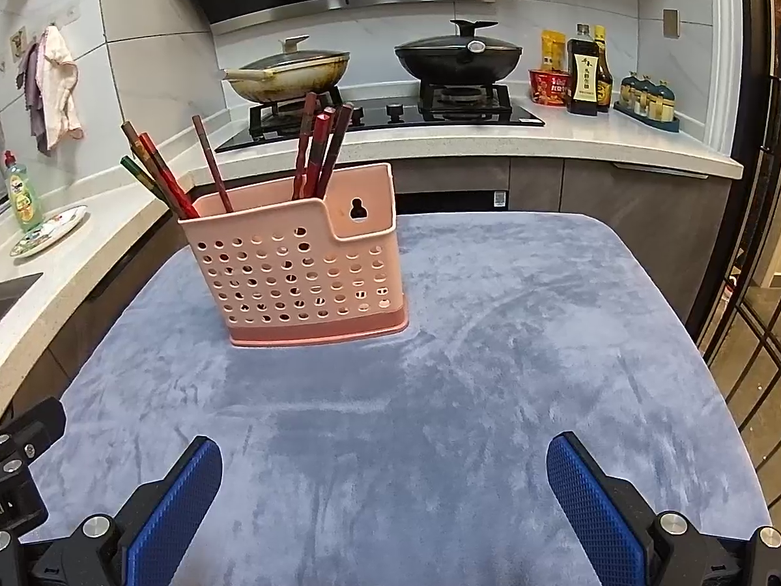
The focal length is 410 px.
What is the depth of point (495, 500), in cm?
24.3
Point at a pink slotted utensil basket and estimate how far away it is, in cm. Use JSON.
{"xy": [308, 270], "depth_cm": 33.7}
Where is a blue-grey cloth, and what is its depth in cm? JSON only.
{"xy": [383, 568], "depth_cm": 21.9}
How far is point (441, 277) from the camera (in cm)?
44.5
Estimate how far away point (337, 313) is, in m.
0.369
